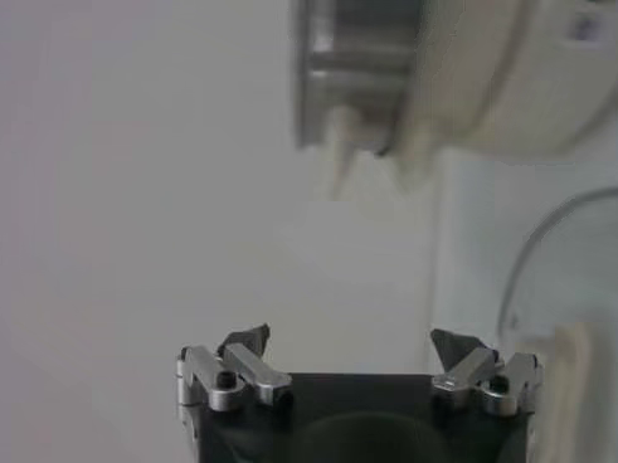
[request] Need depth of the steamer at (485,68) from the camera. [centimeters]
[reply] About 24.7 cm
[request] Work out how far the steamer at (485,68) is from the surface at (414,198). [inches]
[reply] About 16.2 in
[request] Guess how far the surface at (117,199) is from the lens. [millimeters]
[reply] About 673 mm
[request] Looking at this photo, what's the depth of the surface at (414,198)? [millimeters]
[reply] About 651 mm
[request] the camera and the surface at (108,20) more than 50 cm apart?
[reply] Yes
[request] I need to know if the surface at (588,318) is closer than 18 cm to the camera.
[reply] No
